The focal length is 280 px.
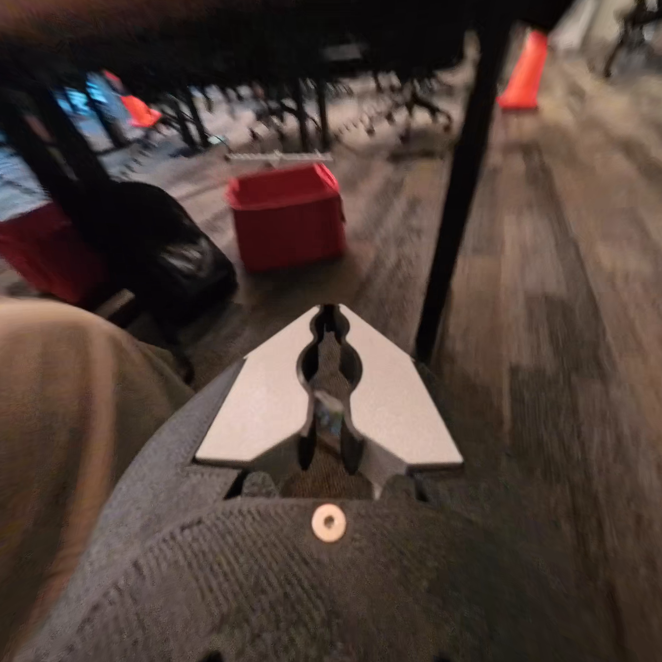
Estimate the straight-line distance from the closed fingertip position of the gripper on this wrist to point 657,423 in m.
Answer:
0.881

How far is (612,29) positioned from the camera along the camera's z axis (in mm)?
4533

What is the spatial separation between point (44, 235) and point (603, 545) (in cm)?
169.7

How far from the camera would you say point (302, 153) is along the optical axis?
2224 mm

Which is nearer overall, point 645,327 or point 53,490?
point 53,490

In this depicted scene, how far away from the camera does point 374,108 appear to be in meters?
3.024

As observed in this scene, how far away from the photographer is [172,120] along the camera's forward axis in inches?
110.28

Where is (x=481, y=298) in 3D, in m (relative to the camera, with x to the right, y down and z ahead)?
(0.500, -0.107, 0.925)

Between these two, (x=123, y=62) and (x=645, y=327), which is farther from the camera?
(x=645, y=327)

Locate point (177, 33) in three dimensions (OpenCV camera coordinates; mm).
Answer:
(-124, -240, 224)

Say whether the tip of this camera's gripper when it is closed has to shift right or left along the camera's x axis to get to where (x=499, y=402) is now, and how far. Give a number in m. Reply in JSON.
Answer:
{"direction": "right", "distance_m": 0.412}

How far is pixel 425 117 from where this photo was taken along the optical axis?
8.277ft

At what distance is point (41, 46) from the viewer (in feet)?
0.848

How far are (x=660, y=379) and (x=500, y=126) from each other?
7.603ft

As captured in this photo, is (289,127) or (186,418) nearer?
(186,418)

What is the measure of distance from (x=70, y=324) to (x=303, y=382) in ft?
0.521

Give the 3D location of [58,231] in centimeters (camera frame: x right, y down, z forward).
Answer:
(-97.2, -35.4, 98.9)

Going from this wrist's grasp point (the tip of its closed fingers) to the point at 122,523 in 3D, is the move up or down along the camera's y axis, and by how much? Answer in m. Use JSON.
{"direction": "down", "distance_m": 0.051}

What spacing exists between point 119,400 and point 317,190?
1.236m

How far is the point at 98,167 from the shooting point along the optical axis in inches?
32.10

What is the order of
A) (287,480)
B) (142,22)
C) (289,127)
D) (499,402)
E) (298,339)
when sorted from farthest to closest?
(289,127) > (499,402) > (287,480) > (142,22) > (298,339)

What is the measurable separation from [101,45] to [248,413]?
1.301 feet

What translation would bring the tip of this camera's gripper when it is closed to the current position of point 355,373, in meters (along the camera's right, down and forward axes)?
(0.009, 0.030, -0.050)

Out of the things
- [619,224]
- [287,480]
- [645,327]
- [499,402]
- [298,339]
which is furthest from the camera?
[619,224]

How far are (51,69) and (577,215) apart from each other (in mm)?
1658

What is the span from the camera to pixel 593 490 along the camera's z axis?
54.3cm

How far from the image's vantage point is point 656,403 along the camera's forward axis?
2.103 feet
